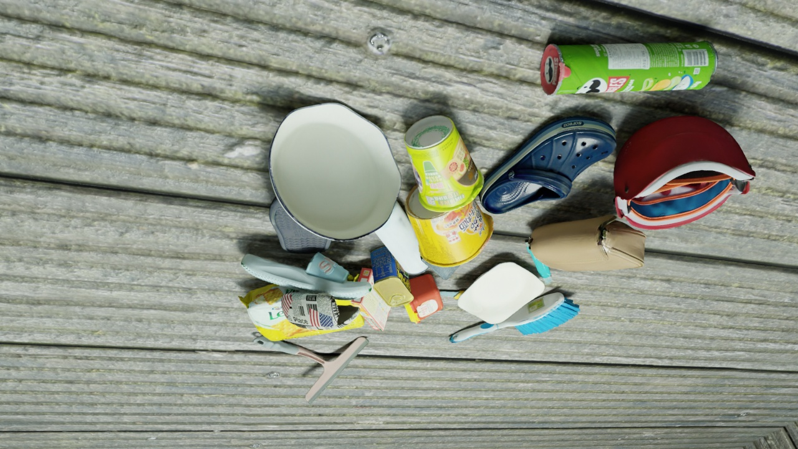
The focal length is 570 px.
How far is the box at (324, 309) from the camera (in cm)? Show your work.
Opposite edges: (281, 306), (358, 315)
Physical size across the line of sight ≈ 14.3 cm
Size in the image = sqrt((358 - 281)^2 + (315 - 306)^2) = 78 px
Distance from the camera = focal length * physical size / size in the image = 570 * 14.3 / 78 = 104.5 cm
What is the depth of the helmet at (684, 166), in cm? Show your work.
Opposite edges: (613, 172), (755, 172)
Physical size across the line of sight ≈ 23.7 cm
Size in the image = 755 - 613 = 142 px
Distance from the camera = focal length * physical size / size in the image = 570 * 23.7 / 142 = 95.1 cm
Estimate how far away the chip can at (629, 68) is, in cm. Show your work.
Opposite edges: (540, 70), (716, 65)
Physical size across the line of sight ≈ 25.4 cm
Size in the image = sqrt((716 - 540)^2 + (70 - 65)^2) = 176 px
Distance from the camera = focal length * physical size / size in the image = 570 * 25.4 / 176 = 82.3 cm
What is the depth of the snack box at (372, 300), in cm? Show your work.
Opposite edges: (357, 277), (383, 330)
Physical size across the line of sight ≈ 12.3 cm
Size in the image = sqrt((383 - 357)^2 + (330 - 277)^2) = 59 px
Distance from the camera = focal length * physical size / size in the image = 570 * 12.3 / 59 = 118.8 cm
